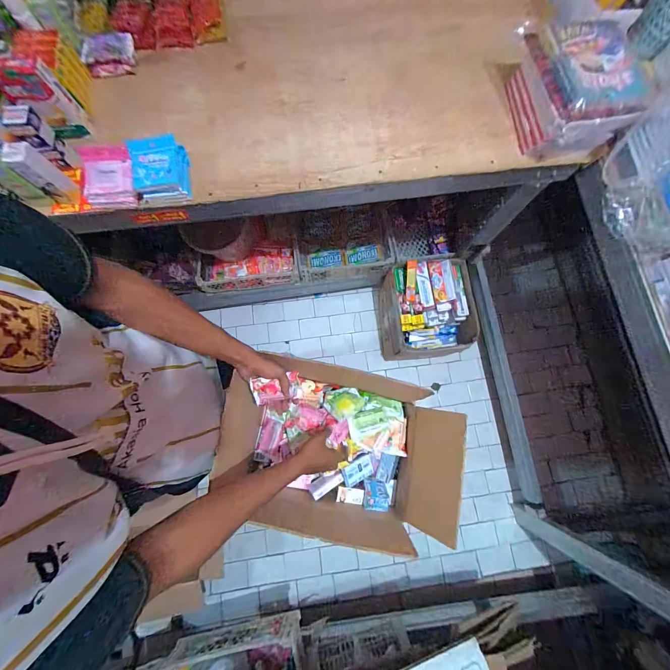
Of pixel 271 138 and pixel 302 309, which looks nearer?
pixel 271 138

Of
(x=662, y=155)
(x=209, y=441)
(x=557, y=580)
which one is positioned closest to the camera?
(x=209, y=441)

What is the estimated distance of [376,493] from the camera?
713mm

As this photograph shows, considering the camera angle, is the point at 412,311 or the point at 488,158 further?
the point at 412,311

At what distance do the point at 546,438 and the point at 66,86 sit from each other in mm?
1947

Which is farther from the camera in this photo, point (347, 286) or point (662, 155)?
point (347, 286)

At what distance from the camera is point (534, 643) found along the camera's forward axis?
0.83 meters

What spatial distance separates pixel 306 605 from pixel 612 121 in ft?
5.64

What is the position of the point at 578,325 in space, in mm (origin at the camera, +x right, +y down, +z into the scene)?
(1069, -43, 1306)

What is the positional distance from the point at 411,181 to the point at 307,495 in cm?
78.2

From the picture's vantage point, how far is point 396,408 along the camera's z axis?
765 millimetres

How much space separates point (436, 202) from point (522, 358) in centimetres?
86.0

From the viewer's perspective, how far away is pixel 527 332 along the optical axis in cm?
144.4

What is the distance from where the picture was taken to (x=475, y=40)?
77.3 centimetres

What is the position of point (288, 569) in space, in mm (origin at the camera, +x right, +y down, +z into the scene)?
(-188, 943, 1197)

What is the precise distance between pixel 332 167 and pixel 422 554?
1440mm

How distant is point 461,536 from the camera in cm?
123.6

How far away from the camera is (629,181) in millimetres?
648

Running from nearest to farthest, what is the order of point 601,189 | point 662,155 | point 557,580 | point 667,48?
point 662,155 → point 601,189 → point 667,48 → point 557,580

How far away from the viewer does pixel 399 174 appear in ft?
2.24

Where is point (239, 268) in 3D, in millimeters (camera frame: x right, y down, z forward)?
(-403, -282, 1253)

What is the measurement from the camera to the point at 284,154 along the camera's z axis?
0.68 m

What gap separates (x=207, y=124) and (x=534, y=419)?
1666mm
